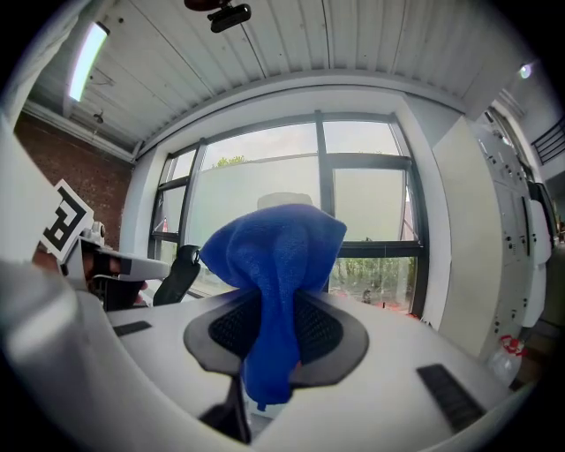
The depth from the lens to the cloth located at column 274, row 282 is 3.7 inches.
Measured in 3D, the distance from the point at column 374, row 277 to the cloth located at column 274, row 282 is 52.6 inches.
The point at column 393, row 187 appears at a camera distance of 41.6 inches.
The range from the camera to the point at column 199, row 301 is 2.5 inches.
